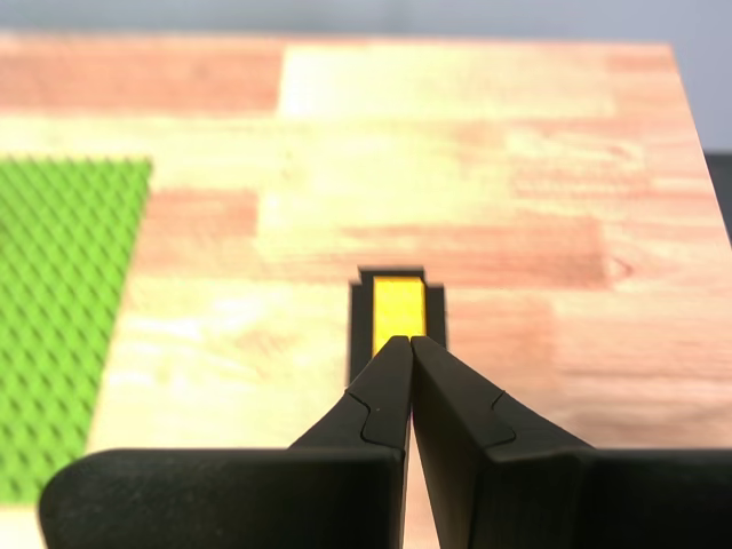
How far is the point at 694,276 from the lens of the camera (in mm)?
338

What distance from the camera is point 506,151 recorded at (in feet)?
1.245

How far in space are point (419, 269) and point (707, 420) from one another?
0.718 ft

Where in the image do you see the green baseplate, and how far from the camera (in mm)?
(56, 299), 330 mm

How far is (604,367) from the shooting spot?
31.3 centimetres

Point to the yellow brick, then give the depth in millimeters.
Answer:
(398,308), 329 millimeters

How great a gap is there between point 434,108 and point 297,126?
0.120m

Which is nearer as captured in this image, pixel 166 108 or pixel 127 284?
pixel 127 284

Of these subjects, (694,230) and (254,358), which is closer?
(254,358)

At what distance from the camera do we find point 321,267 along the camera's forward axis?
341mm

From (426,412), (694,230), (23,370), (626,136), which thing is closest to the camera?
(426,412)

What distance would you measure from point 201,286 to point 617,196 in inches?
13.17

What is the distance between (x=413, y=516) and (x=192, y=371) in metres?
0.175

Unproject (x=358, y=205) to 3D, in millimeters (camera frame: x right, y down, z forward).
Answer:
(-12, -55, 361)

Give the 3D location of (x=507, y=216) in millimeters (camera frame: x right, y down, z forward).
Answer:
(106, -46, 357)

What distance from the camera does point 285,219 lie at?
356mm

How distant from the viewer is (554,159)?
377 millimetres

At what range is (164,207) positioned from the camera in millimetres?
360

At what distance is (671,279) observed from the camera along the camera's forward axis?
1.106 feet
